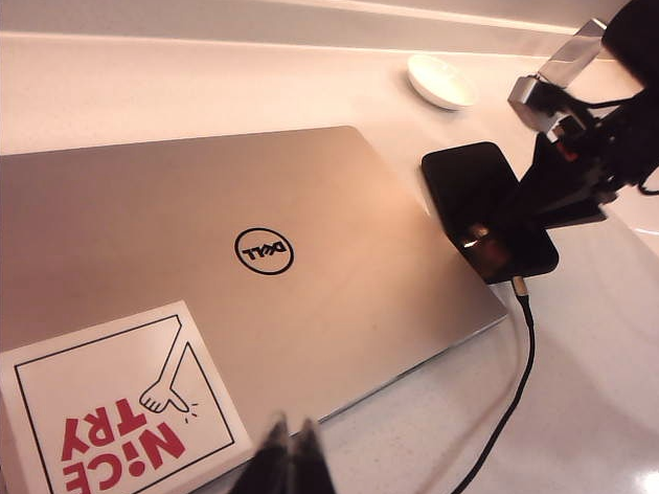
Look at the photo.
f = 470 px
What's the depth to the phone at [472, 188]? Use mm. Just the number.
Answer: 481
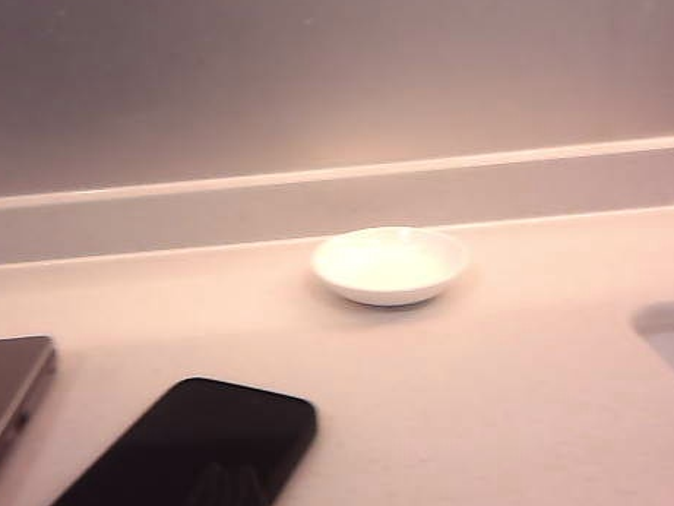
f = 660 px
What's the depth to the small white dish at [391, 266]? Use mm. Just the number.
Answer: 462
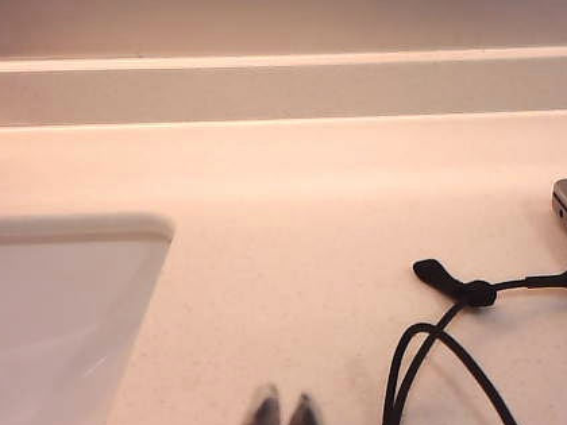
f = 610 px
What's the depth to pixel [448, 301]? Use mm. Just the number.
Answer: 297
